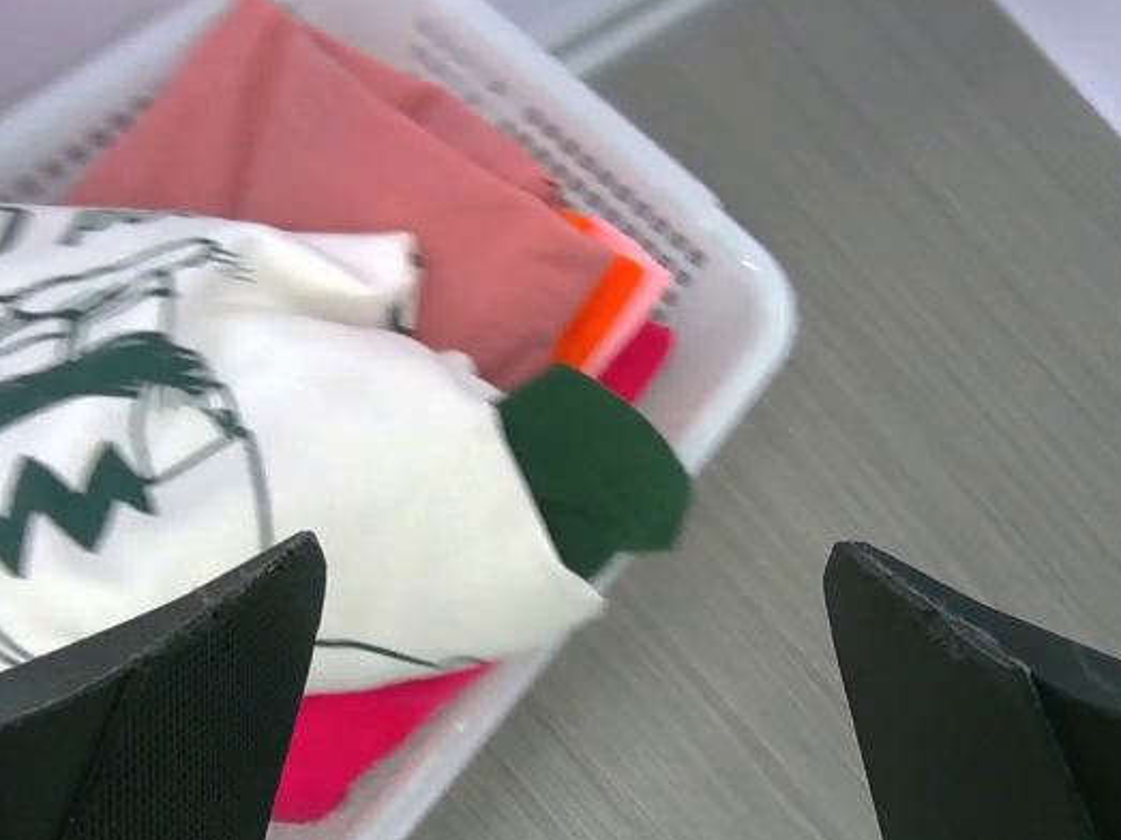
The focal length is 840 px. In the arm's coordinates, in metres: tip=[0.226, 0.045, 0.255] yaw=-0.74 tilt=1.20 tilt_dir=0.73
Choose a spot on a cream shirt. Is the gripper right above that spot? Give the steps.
Cream shirt: pixel (236, 481)
Where the gripper would land: (506, 628)
Error right in the image: about -0.073 m
Error up in the image: about 0.034 m
Image right, in the arm's axes = (cos(yaw), sin(yaw)) = (cos(-0.74), sin(-0.74)) = (0.738, -0.674)
Image up, in the arm's axes = (-sin(yaw), cos(yaw)) = (0.674, 0.738)
Move = error right * image right + error up * image up = -0.073 * (0.738, -0.674) + 0.034 * (0.674, 0.738) = (-0.031, 0.074) m
New position = tip + move = (0.226, 0.045) + (-0.031, 0.074) = (0.195, 0.119) m
Distance to move = sqrt((-0.031)^2 + 0.074^2) = 0.080 m
Lined up (within 0.02 m)? 0.080 >= 0.02, so no
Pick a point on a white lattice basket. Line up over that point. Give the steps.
White lattice basket: pixel (755, 313)
Where the gripper would land: (506, 628)
Error right in the image: about 0.103 m
Error up in the image: about 0.132 m
Image right, in the arm's axes = (cos(yaw), sin(yaw)) = (cos(-0.74), sin(-0.74)) = (0.738, -0.674)
Image up, in the arm's axes = (-sin(yaw), cos(yaw)) = (0.674, 0.738)
Move = error right * image right + error up * image up = 0.103 * (0.738, -0.674) + 0.132 * (0.674, 0.738) = (0.165, 0.028) m
New position = tip + move = (0.226, 0.045) + (0.165, 0.028) = (0.391, 0.073) m
Distance to move = sqrt(0.165^2 + 0.028^2) = 0.167 m
Lined up to begin with (within 0.02 m)? 0.167 >= 0.02, so no
